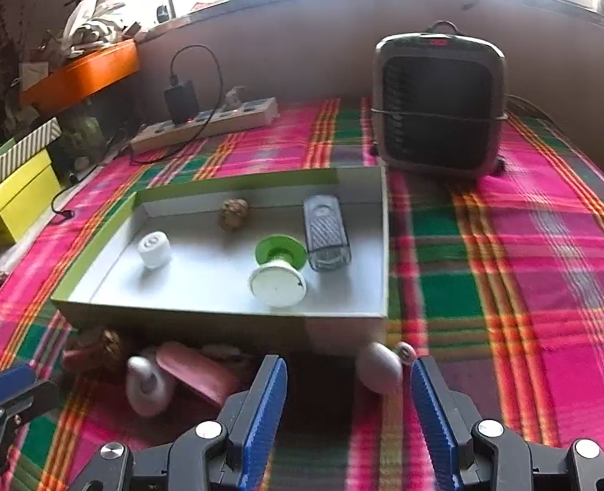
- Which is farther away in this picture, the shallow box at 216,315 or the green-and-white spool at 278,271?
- The green-and-white spool
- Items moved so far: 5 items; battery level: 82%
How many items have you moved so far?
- 5 items
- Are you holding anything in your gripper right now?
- No, the blue-padded fingers are open with nothing held between them.
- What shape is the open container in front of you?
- It is a shallow rectangle with low sides.
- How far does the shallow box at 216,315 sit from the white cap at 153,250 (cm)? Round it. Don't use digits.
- Twelve centimetres
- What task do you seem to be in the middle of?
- Sorting small objects with a box
